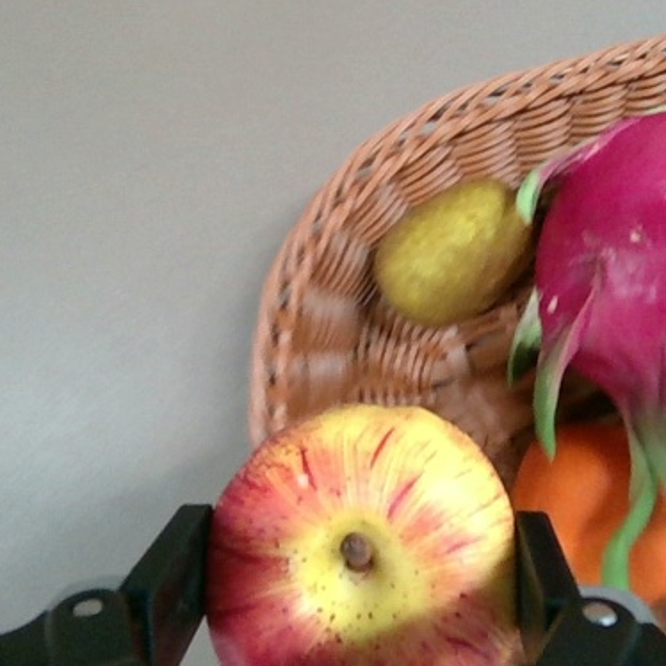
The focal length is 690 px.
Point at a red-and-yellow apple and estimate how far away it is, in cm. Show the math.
Location: (362, 549)
Endpoints: (209, 563), (513, 563)
Size in pixels = 513 − 209 = 304 px
Real size ≈ 6.2 cm
Depth = focal length × real size ÷ size in pixels = 690 × 6.2 ÷ 304 = 14.1 cm
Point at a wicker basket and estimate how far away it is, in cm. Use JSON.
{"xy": [332, 348], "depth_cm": 28.6}
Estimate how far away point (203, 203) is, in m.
0.32
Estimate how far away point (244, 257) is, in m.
0.32
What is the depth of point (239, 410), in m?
0.32
